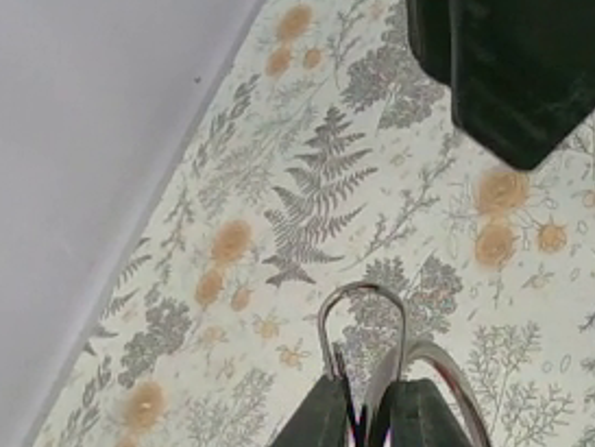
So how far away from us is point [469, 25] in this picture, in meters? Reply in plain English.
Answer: Point [469, 25] is at a depth of 0.096 m.
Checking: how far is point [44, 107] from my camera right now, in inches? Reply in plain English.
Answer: Along the camera's viewing axis, point [44, 107] is 28.8 in out.
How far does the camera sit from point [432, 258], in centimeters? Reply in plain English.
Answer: The estimated depth of point [432, 258] from the camera is 56.2 cm.
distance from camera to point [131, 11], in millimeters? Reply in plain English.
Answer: The distance between the lens and point [131, 11] is 771 mm.
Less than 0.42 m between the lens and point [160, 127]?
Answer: no
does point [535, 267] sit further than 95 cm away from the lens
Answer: no
